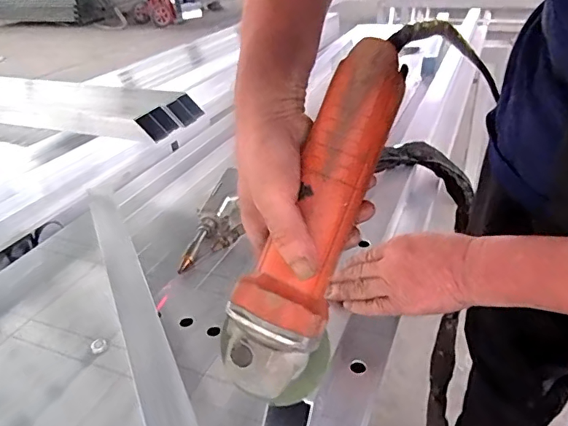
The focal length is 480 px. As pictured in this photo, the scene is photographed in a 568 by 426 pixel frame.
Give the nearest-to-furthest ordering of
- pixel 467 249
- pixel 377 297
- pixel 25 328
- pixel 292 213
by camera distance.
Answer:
pixel 292 213 < pixel 467 249 < pixel 377 297 < pixel 25 328

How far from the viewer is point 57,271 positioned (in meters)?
0.65

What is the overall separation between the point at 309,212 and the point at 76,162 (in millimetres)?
673

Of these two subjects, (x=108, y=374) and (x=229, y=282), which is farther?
(x=229, y=282)

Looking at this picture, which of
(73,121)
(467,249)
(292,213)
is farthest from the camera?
(73,121)

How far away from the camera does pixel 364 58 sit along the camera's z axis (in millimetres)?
333

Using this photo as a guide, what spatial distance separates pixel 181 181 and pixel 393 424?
78.3 cm

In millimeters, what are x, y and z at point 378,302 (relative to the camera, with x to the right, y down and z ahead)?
(95, 90, 484)

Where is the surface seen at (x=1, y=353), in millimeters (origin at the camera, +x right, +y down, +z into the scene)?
(-313, 156, 521)

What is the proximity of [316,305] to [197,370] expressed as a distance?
215mm

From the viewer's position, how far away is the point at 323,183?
0.33 metres

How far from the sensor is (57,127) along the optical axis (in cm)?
87.3

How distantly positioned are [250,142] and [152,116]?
54.8 cm

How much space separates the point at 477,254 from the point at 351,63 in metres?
0.20

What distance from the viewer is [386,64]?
32.8cm

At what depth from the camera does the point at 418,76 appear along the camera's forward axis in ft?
4.78

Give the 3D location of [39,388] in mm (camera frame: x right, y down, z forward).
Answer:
(-251, 179, 482)

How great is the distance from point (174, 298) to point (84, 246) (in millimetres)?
208

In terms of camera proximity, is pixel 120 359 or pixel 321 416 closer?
pixel 321 416

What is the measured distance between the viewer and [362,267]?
0.50m

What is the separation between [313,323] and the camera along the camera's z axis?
0.33 metres

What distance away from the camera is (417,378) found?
1218mm
